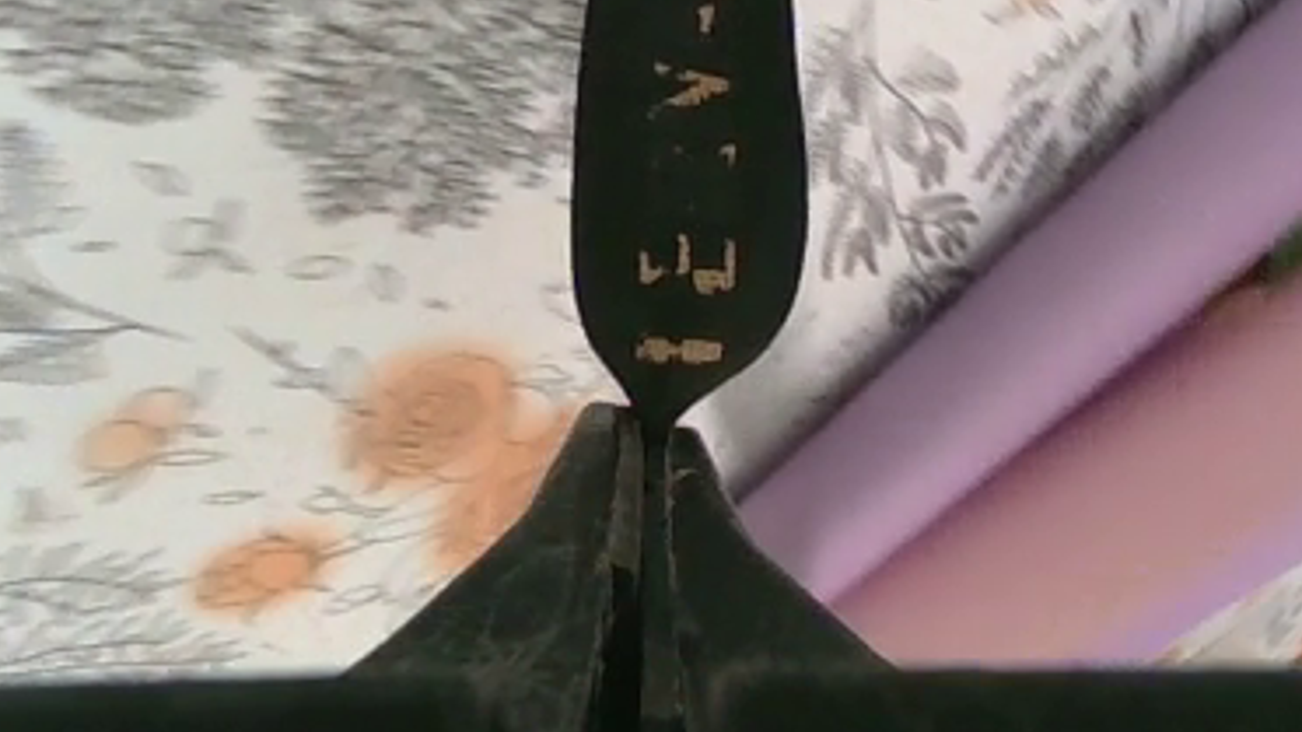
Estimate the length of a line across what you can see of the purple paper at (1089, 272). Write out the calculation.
Actual size: about 3.5 cm
Endpoints: (1044, 221), (1151, 341)
Apparent size = sqrt((1151 - 1044)^2 + (341 - 221)^2) = 161 px
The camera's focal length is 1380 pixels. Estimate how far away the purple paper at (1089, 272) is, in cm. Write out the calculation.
Depth = focal length * actual size / apparent size = 1380 * 3.5 / 161 = 30.0 cm
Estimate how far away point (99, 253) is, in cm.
16.9
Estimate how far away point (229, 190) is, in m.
0.173
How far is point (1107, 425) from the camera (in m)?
0.308
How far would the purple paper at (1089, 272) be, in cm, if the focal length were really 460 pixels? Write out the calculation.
Depth = focal length * actual size / apparent size = 460 * 3.5 / 161 = 10.0 cm
